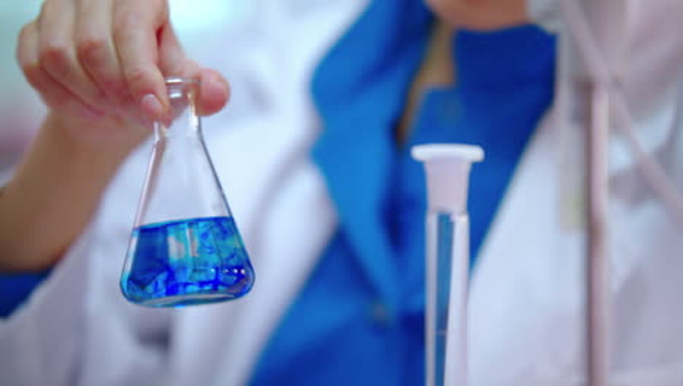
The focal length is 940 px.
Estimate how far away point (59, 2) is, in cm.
45.3
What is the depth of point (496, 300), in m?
0.621
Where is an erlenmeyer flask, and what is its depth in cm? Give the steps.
Location: (183, 221)
Edge pixels: (180, 78), (186, 303)
Apparent span = √((186 - 180)² + (303 - 78)²) = 225 px
True span ≈ 10.3 cm
Distance = focal length × true span / apparent span = 940 × 10.3 / 225 = 43.0 cm
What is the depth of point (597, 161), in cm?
55.3
